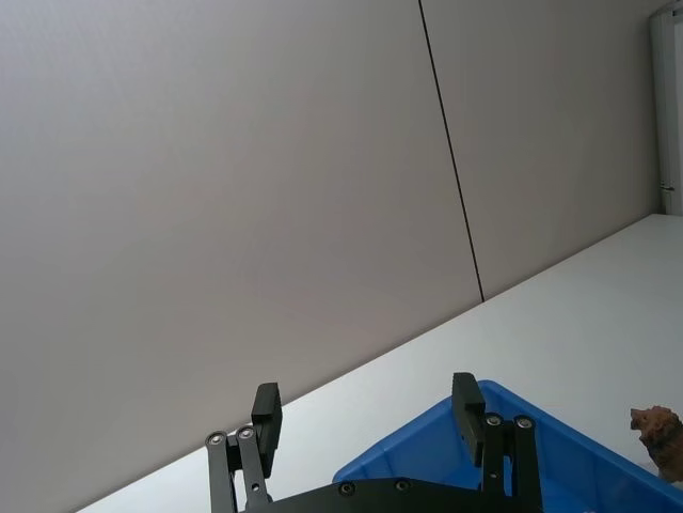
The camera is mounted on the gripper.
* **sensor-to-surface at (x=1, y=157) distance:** 42.1cm
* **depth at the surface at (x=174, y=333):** 51.5cm
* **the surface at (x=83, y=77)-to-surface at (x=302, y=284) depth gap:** 13.4cm
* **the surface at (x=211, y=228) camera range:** 51.2cm
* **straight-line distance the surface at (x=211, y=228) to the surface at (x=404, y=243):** 27.4cm
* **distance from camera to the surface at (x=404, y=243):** 62.0cm
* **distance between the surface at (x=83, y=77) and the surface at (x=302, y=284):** 34.2cm
